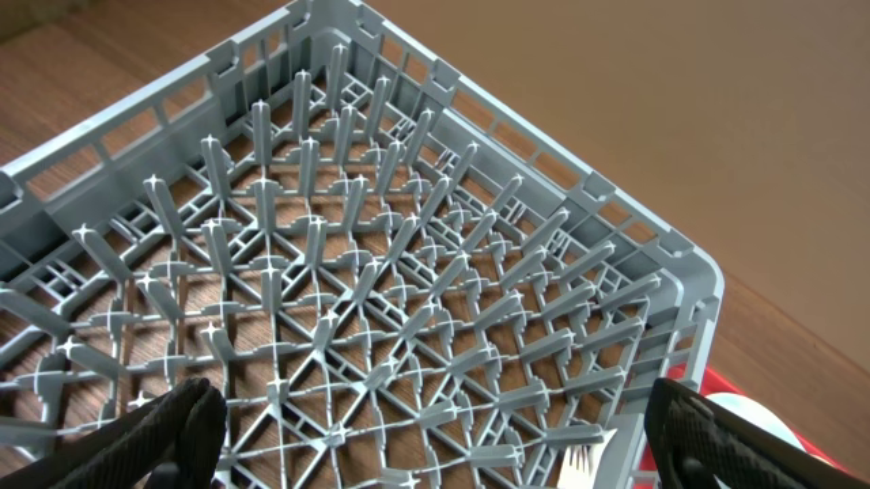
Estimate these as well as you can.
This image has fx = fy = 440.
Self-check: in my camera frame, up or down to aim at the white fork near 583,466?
down
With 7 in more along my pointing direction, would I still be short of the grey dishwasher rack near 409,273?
Yes.
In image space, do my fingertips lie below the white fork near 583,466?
No.
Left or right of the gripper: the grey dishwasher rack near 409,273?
left
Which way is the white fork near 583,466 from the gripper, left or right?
right
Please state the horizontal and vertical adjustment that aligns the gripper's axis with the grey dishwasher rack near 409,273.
Left by 1.0 in, then down by 5.5 in.
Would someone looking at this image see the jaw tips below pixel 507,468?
No.
